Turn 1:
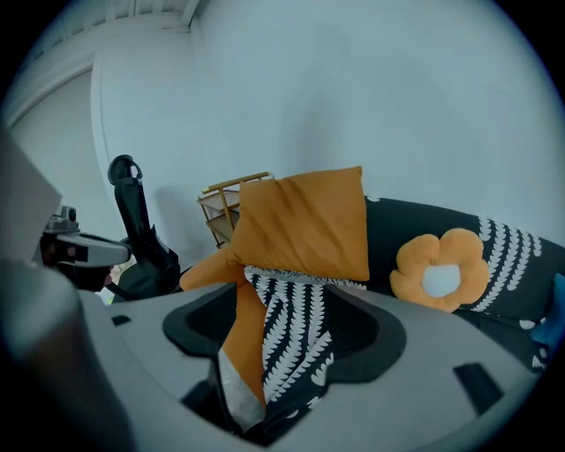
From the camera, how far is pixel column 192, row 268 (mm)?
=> Roughly 466 mm.
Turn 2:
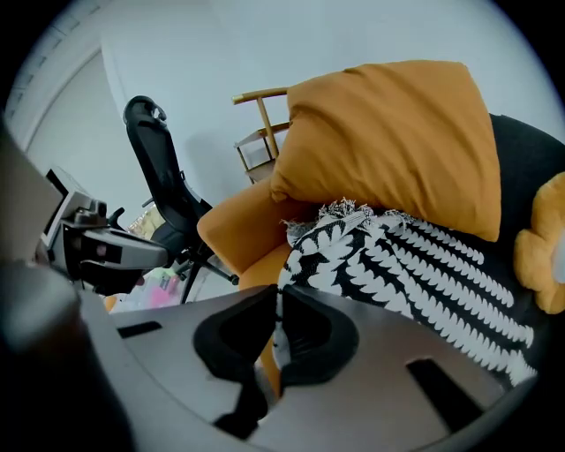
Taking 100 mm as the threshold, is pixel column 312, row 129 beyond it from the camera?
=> Yes.
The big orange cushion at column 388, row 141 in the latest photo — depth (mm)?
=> Roughly 152 mm.
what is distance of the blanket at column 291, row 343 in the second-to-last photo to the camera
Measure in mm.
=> Roughly 289 mm.
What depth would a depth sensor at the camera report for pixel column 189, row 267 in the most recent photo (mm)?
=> Roughly 941 mm.
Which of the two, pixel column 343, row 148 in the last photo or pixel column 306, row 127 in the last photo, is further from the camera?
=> Pixel column 306, row 127 in the last photo.
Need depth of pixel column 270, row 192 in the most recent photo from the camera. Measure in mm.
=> Roughly 322 mm.
